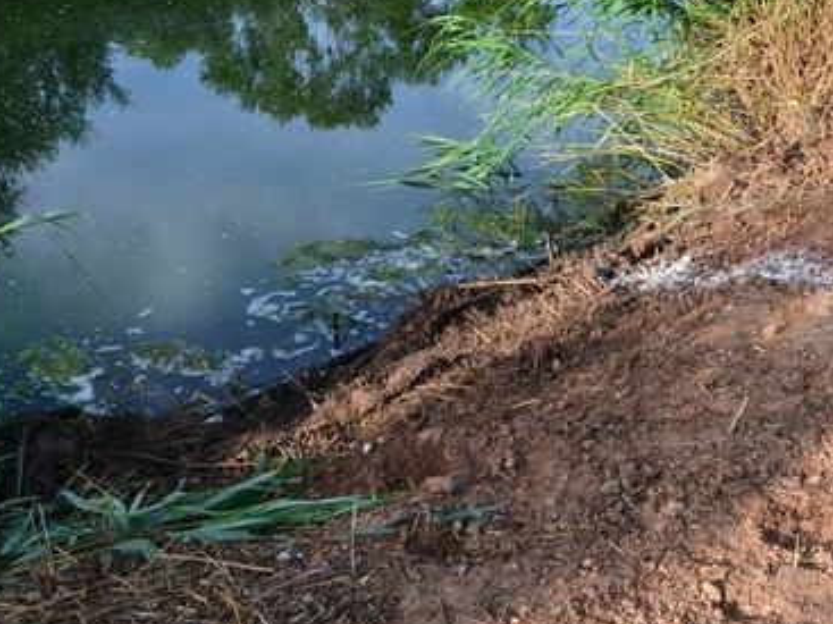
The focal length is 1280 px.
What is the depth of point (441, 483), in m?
2.67
